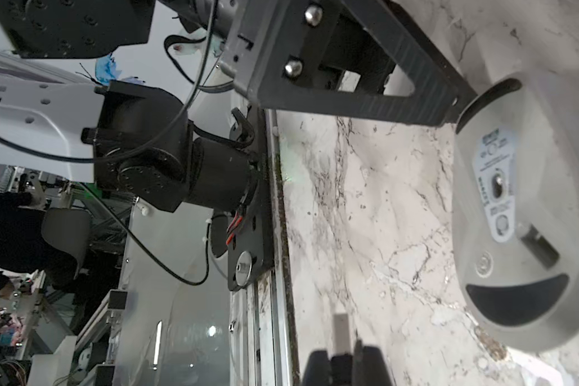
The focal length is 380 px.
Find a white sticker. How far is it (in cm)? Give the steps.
Position in the image: (495, 157)
Edges: (493, 238), (494, 129)
Span in the image = √((494 − 493)² + (238 − 129)²) = 109 px
Real span ≈ 4.3 cm
Distance = focal length × real span / span in the image = 380 × 4.3 / 109 = 15.0 cm
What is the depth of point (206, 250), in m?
0.449
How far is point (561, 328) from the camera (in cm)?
11.9
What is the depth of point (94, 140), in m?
0.291
